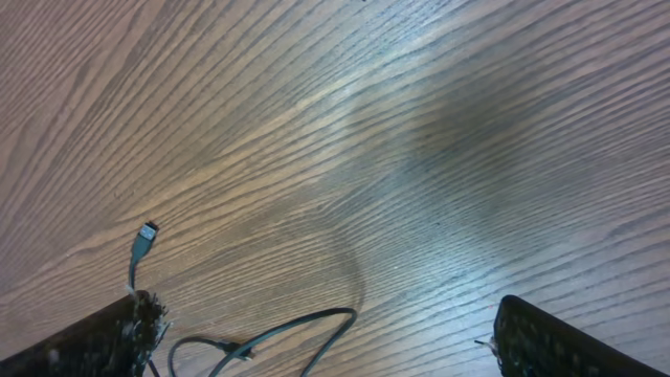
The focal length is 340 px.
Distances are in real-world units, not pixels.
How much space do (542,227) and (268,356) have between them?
0.265 meters

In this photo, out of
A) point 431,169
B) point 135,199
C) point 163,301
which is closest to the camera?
point 431,169

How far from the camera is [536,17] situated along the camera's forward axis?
0.608ft

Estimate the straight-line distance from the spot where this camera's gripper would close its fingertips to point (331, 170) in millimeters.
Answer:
160

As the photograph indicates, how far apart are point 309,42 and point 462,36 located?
0.095m

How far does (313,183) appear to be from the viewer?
25.5 cm

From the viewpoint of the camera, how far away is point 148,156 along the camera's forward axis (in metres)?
0.289

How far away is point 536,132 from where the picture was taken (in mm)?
204

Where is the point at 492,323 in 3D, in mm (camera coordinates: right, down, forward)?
(120, 102, 252)

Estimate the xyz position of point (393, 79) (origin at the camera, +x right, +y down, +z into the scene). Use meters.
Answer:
(0.039, -0.069, 0.216)

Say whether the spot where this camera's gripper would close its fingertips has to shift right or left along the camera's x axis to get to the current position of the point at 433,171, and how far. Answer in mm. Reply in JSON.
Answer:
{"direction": "right", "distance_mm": 68}

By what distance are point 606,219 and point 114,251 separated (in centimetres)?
41.2

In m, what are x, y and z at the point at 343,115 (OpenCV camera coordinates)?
(0.008, -0.049, 0.232)

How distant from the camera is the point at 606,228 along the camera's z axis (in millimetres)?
210

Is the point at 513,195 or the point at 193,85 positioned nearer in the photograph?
the point at 513,195

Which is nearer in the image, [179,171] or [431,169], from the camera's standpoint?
[431,169]

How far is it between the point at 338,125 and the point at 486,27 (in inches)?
4.16

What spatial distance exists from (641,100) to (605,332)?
0.156 meters

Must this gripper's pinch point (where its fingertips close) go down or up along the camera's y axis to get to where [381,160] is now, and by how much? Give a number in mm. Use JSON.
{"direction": "up", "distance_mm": 53}

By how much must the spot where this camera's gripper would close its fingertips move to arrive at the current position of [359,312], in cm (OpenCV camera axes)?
(2.3, 7.0, 18.7)

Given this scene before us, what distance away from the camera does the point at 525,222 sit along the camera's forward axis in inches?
8.76

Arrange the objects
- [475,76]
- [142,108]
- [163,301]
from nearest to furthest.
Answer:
1. [475,76]
2. [142,108]
3. [163,301]

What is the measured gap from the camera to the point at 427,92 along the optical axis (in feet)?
0.699

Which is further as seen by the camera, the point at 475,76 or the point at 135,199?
the point at 135,199

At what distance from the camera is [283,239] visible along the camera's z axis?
278 mm

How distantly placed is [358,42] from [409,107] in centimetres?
5.2

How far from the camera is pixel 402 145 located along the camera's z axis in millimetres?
228
